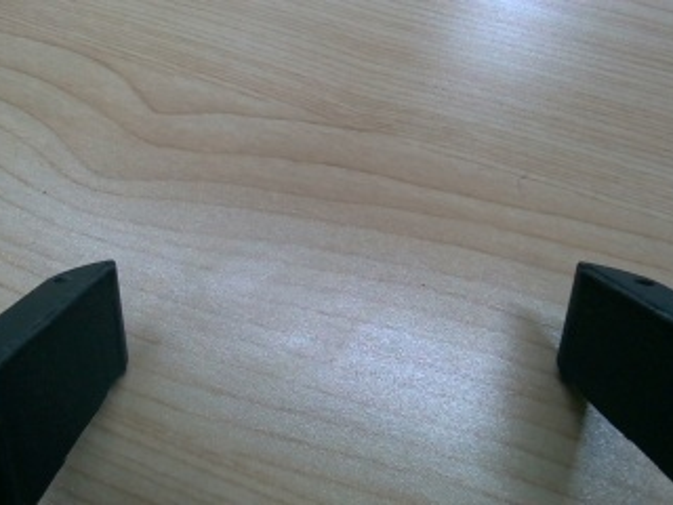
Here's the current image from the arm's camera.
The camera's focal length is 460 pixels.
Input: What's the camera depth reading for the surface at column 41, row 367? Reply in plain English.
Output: Roughly 6 cm.
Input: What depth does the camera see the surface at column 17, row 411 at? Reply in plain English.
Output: 5 cm.
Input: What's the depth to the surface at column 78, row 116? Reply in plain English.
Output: The camera is 12 cm from the surface at column 78, row 116.
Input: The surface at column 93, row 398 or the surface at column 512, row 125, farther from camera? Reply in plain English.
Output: My answer is the surface at column 512, row 125.
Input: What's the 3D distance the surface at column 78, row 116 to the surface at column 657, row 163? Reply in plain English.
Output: I'd say 16 cm.
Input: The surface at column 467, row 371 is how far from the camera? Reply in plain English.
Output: Roughly 10 cm from the viewpoint.
